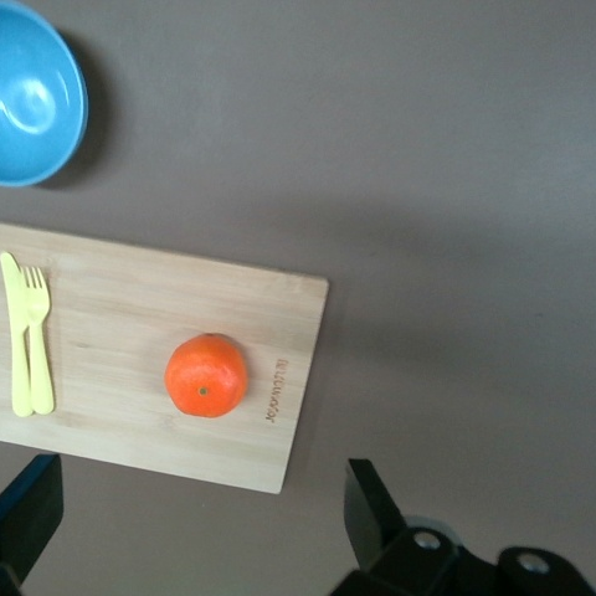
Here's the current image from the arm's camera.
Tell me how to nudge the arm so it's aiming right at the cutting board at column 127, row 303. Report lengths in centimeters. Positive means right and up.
-9.2, +3.6
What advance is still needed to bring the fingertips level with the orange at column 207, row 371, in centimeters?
24.7
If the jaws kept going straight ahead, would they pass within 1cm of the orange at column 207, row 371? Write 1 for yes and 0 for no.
0
